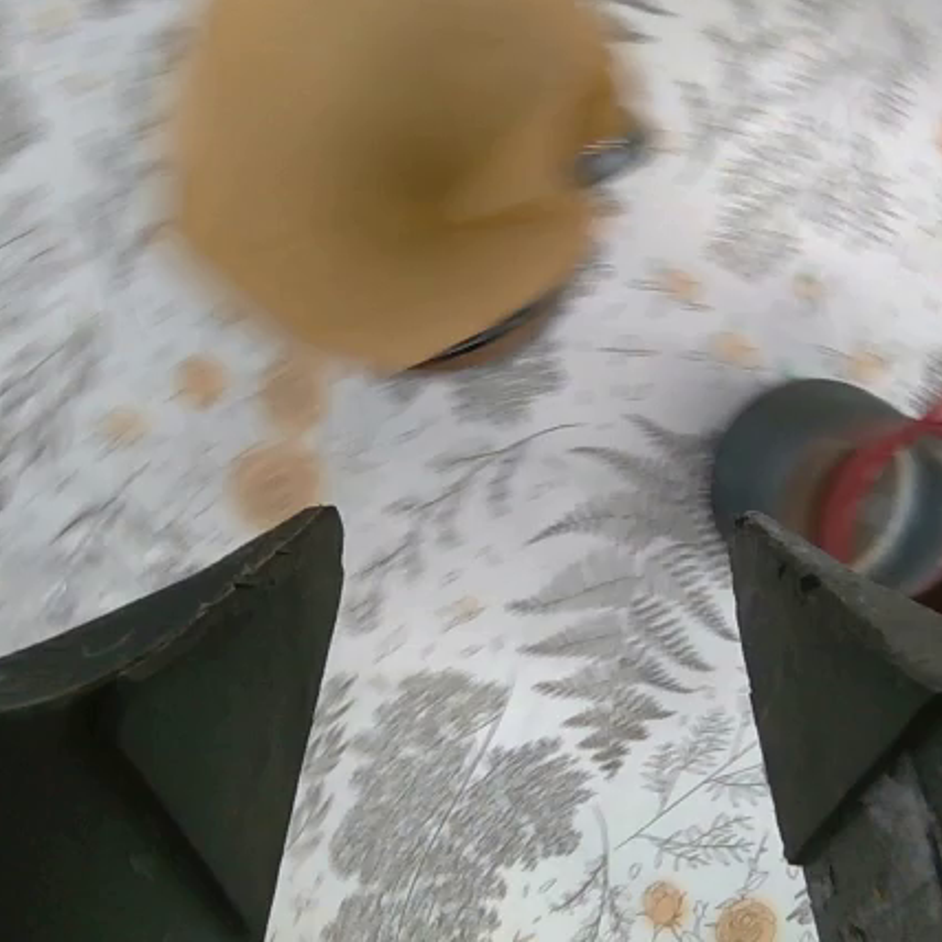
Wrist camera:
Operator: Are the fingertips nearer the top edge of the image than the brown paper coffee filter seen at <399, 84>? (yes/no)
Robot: No
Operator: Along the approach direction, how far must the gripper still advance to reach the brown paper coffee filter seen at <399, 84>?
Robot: 4.8in
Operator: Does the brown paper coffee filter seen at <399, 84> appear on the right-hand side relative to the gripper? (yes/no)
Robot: No
